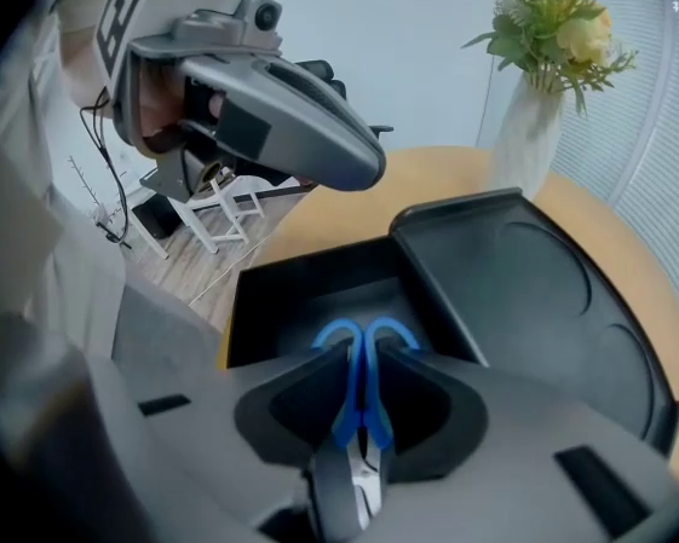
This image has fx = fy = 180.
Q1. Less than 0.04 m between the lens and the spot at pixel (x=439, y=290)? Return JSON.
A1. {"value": false}

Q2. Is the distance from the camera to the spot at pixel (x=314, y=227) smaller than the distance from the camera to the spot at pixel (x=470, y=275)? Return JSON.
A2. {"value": false}

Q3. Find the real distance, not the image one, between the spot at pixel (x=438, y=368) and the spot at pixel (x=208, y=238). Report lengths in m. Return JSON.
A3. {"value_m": 1.517}

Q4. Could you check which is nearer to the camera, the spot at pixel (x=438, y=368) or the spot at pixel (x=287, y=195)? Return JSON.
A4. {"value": "spot at pixel (x=438, y=368)"}

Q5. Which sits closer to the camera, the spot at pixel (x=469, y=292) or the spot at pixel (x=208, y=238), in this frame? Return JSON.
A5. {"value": "spot at pixel (x=469, y=292)"}

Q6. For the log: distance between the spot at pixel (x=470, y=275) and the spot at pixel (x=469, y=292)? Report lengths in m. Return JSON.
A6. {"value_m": 0.011}

